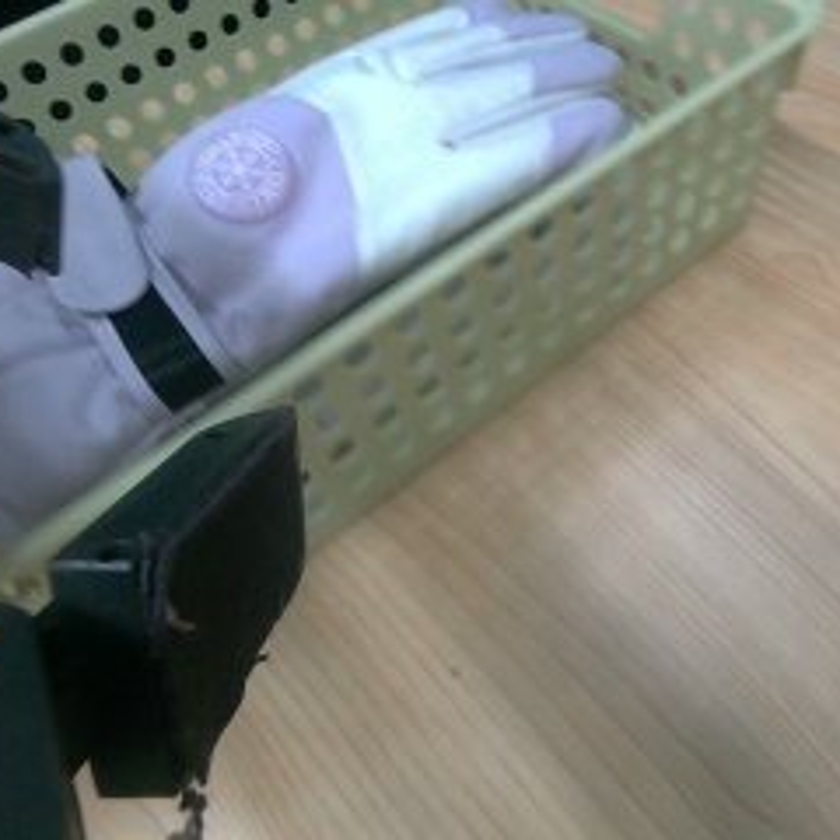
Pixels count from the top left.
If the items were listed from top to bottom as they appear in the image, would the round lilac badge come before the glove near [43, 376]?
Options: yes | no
yes

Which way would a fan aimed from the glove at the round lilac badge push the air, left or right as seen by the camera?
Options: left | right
right

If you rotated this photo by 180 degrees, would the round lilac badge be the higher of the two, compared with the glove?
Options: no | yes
no

